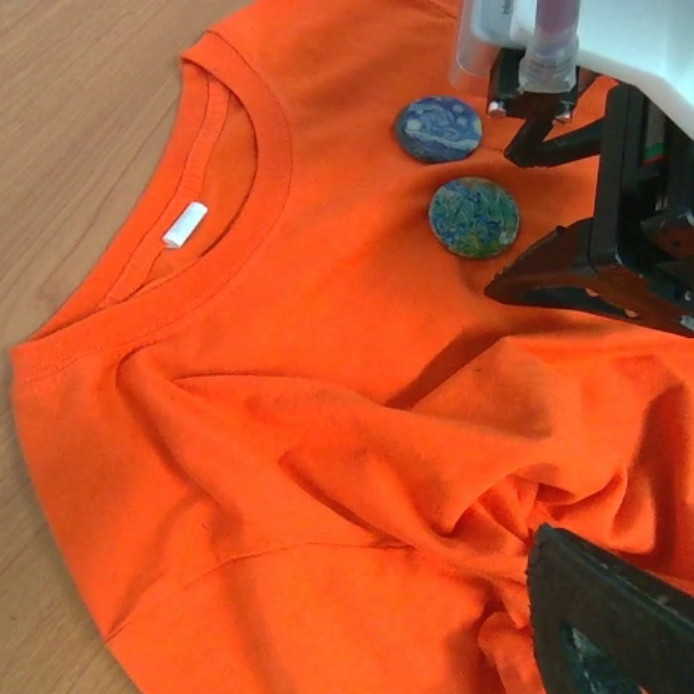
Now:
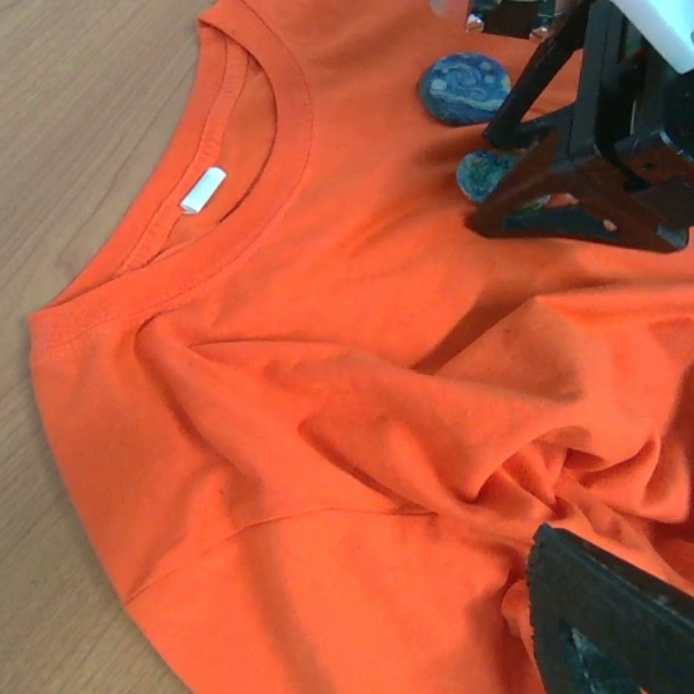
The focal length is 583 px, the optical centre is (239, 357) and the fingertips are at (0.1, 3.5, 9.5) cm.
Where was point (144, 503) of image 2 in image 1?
[125, 537]
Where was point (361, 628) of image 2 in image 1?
[341, 661]
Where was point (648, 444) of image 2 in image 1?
[615, 478]
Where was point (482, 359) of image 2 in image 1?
[455, 397]
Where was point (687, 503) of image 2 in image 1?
[652, 534]
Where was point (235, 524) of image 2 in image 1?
[216, 558]
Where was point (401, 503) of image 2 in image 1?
[379, 537]
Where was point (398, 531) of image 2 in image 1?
[377, 565]
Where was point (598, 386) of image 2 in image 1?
[567, 423]
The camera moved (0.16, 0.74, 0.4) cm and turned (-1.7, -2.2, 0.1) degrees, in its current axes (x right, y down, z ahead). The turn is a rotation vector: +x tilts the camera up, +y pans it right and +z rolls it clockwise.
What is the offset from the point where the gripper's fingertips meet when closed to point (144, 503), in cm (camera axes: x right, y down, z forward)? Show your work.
In image 1: (125, 537)
Lens distortion: small, but there's too little parallax to triangulate reliably
Depth ≈ 23.5 cm
Right of the camera = (x − centre x) × depth ÷ focal length = (144 − 239) × 23.5 ÷ 583 = -3.8 cm
Down from the camera = (y − centre y) × depth ÷ focal length = (503 − 357) × 23.5 ÷ 583 = 5.9 cm
From the fingertips = (right, down, depth) − fingertips = (-3.8, 5.9, 23.5) − (0.1, 3.5, 9.5) = (-3.9, 2.4, 14.0) cm
If I closed now, would that point be between the fingertips? no
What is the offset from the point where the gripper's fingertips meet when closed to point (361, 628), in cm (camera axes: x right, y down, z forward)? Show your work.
In image 1: (341, 661)
Lens distortion: small, but there's too little parallax to triangulate reliably
Depth ≈ 20.7 cm
Right of the camera = (x − centre x) × depth ÷ focal length = (361 − 239) × 20.7 ÷ 583 = 4.3 cm
Down from the camera = (y − centre y) × depth ÷ focal length = (628 − 357) × 20.7 ÷ 583 = 9.6 cm
From the fingertips = (right, down, depth) − fingertips = (4.3, 9.6, 20.7) − (0.1, 3.5, 9.5) = (4.2, 6.1, 11.2) cm
If I closed now, would that point be between the fingertips? no
